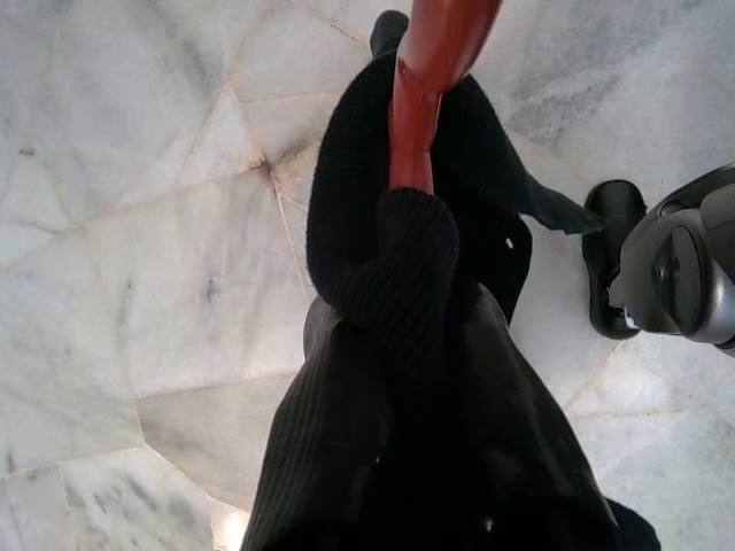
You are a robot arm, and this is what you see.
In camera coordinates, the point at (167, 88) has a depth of 71.2 centimetres.
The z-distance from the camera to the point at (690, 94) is 55.8 centimetres.
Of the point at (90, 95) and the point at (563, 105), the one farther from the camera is the point at (90, 95).
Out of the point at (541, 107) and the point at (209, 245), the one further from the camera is the point at (209, 245).
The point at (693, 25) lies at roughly 54.7 centimetres from the camera.
